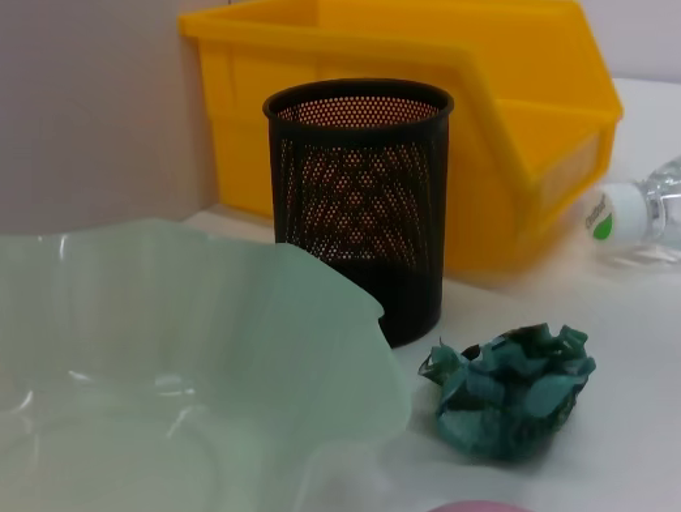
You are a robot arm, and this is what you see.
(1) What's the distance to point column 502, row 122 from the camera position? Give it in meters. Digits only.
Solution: 0.371
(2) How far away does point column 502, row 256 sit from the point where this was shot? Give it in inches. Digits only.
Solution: 16.0
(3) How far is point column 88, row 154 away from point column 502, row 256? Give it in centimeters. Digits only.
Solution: 22.3
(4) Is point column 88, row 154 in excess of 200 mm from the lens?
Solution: yep
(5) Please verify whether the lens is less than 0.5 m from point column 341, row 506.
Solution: yep
